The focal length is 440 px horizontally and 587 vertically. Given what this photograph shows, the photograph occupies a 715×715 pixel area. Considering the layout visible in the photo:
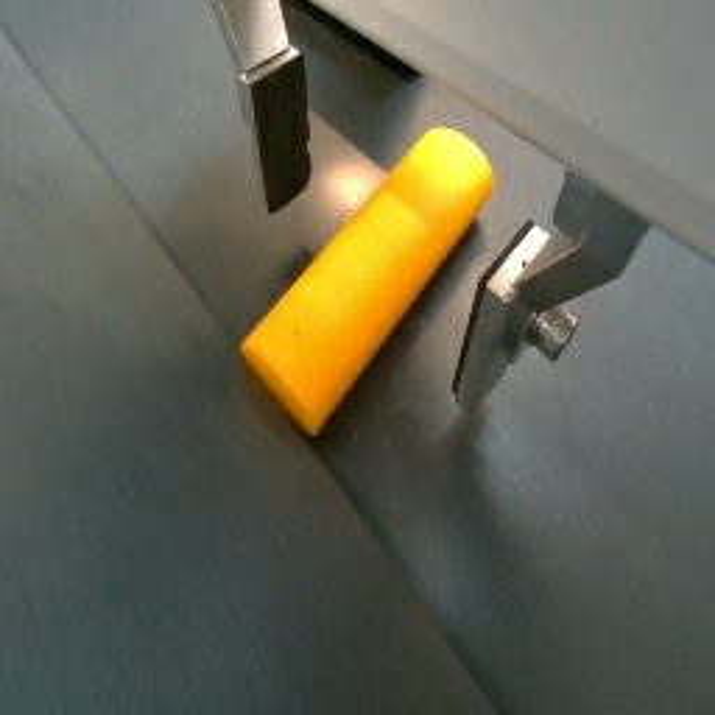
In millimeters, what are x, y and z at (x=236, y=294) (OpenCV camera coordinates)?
(-44, -18, 170)

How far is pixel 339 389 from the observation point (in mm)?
132

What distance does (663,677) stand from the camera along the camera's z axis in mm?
108

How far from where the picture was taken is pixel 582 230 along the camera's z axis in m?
0.087

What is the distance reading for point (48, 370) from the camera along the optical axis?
9.9 cm

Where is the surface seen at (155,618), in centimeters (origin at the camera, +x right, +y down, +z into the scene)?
(-3.3, 3.4, 7.4)

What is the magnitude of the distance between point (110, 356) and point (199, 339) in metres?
0.030

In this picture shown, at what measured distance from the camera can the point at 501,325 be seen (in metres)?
0.102

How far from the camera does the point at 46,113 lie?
0.658ft

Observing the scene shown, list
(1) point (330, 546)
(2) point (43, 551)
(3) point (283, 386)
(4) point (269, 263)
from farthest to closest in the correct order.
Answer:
1. (4) point (269, 263)
2. (3) point (283, 386)
3. (1) point (330, 546)
4. (2) point (43, 551)

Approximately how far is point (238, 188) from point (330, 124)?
51 mm

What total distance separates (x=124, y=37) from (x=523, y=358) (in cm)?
26.5

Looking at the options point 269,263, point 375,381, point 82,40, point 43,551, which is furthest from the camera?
point 82,40

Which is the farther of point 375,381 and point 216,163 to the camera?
point 216,163

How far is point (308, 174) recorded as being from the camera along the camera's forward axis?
168mm

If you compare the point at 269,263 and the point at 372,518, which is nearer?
the point at 372,518

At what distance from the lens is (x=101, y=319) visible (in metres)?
0.120

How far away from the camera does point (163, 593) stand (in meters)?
0.078

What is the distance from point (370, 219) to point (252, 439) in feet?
0.229

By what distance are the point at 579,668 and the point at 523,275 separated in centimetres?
7.8

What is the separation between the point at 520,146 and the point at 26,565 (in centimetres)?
20.3

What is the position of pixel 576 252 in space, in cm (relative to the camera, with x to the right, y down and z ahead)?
(4.5, -1.6, 8.6)

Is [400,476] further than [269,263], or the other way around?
[269,263]
